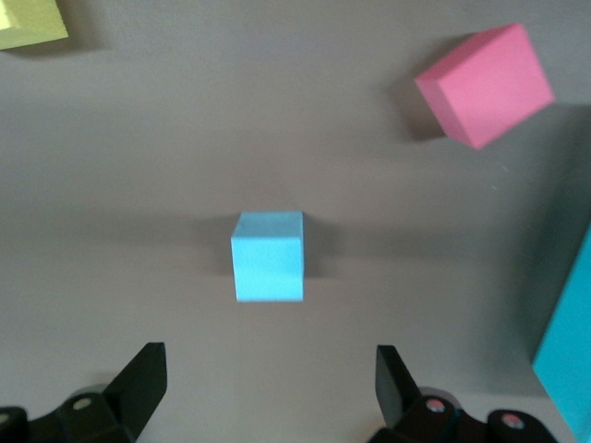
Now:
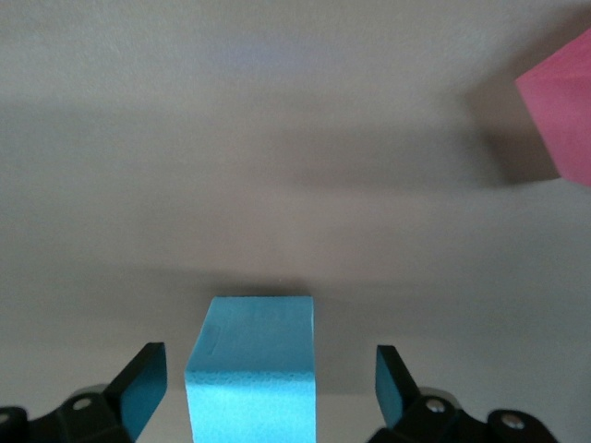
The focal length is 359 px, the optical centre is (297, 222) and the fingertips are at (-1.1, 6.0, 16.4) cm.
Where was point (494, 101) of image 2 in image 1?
[404, 92]
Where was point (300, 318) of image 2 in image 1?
[294, 219]
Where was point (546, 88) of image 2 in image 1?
[433, 85]
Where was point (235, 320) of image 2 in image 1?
[256, 221]
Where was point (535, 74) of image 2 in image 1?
[426, 76]
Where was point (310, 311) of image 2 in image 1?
[300, 217]
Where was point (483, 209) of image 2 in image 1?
[403, 157]
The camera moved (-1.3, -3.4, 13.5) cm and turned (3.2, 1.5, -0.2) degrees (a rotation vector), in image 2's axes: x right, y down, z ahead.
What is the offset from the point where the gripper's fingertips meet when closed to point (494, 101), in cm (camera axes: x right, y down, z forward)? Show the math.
In image 1: (404, 92)
Lens distortion: small
Corrected for the turn = (404, 92) rotated by (-3.2, -1.5, 0.2) degrees = (392, 115)
Parallax in x = 392 − 494 = -102 px
Pixels from centre = 392 − 297 = 95 px
Depth = (focal length × move right − pixels from centre × move ahead) / parallax = (359 × (-1.3) − 95 × 13.5) / (-102) = (-466.7 − 1282.5) / (-102) = -1749.2 / (-102) = 17.1 cm
Right of the camera = (x − centre x) × depth / focal length = (494 − 297) × 17.1 / 359 = 9.4 cm
Down from the camera = (y − centre y) × depth / focal length = (101 − 222) × 17.1 / 359 = -5.8 cm
Offset = (right, down, depth) − fingertips = (9.4, -5.8, 17.1) − (-1.1, 6.0, 16.4) = (10.5, -11.8, 0.7) cm
Between the fingers? no
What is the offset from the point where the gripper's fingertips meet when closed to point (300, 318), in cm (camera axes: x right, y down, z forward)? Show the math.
In image 1: (294, 219)
Lens distortion: small
Corrected for the turn = (294, 219) rotated by (-3.2, -1.5, 0.2) degrees = (285, 239)
Parallax in y = 239 − 318 = -79 px
Pixels from centre = 239 − 222 = 17 px
Depth = (focal length × move down − pixels from centre × move ahead) / parallax = (359 × (-3.4) − 17 × 13.5) / (-79) = (-1220.6 − 229.5) / (-79) = -1450.1 / (-79) = 18.4 cm
Right of the camera = (x − centre x) × depth / focal length = (300 − 297) × 18.4 / 359 = 0.2 cm
Down from the camera = (y − centre y) × depth / focal length = (318 − 222) × 18.4 / 359 = 4.9 cm
Offset = (right, down, depth) − fingertips = (0.2, 4.9, 18.4) − (-1.1, 6.0, 16.4) = (1.3, -1.1, 2.0) cm
Between the fingers? no
